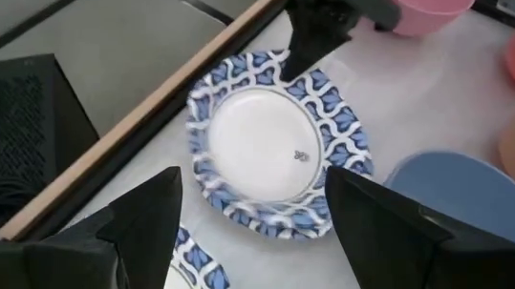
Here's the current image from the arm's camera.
1. How far forward along the tool axis does the blue bowl @ (453,182) sit relative to the gripper's fingertips?
Approx. 18.4 cm.
2. Estimate the straight-line distance from the gripper tips to the patterned bowl @ (274,129).
Distance is 24.3 cm.
3. To line the hand up with the blue bowl @ (453,182), how far left or right, and how far up or down?
Just 22.6 cm right and 10.8 cm down.
